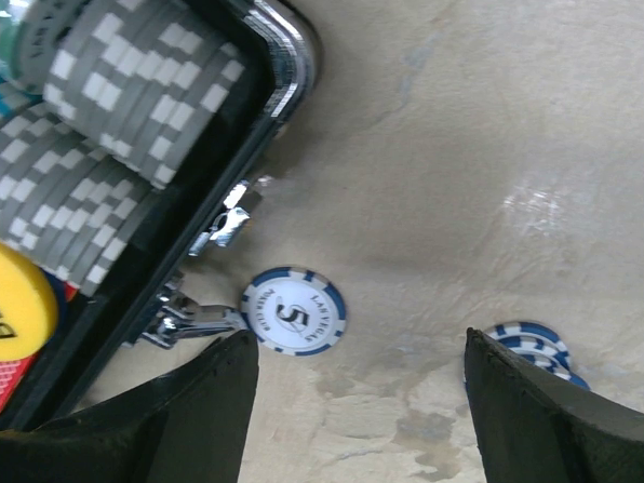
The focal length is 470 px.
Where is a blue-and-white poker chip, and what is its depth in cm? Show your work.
Pixel: (292, 304)
Endpoints: (259, 276), (330, 347)
Size in pixels = sqrt((330 - 259)^2 + (347 - 276)^2) = 100 px
True size ≈ 4.0 cm
Distance from the camera = focal length * true size / size in pixels = 470 * 4.0 / 100 = 18.8 cm
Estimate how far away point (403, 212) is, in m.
0.156
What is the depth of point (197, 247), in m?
0.129
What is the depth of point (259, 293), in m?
0.176
